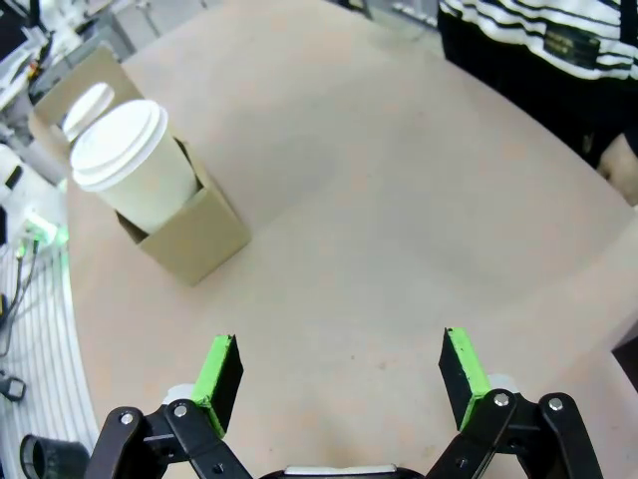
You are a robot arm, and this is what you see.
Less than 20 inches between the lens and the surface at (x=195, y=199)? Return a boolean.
true
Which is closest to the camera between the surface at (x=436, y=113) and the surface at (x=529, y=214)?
the surface at (x=529, y=214)
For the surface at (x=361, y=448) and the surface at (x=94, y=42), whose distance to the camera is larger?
the surface at (x=94, y=42)
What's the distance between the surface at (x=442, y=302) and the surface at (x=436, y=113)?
9.1 inches
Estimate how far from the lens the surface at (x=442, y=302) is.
11.5 inches
